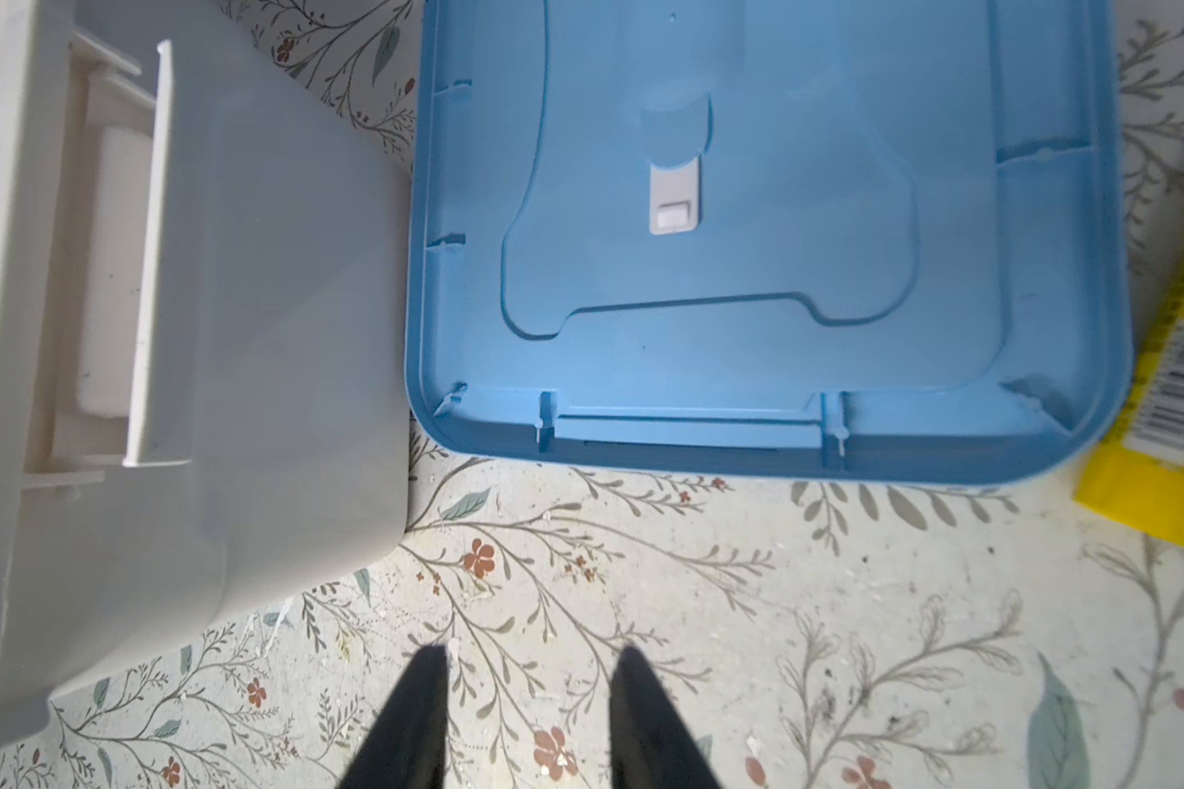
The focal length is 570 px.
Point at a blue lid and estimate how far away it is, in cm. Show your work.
Pixel: (757, 165)
Opposite edges: (415, 172), (1119, 172)
Span in the image = 1119 − 415 = 704 px
Real span ≈ 25.3 cm
Distance from the camera = focal length × real span ÷ span in the image = 570 × 25.3 ÷ 704 = 20.5 cm
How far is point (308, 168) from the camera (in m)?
0.222
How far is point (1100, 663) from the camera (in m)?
0.155
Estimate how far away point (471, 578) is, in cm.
25.4
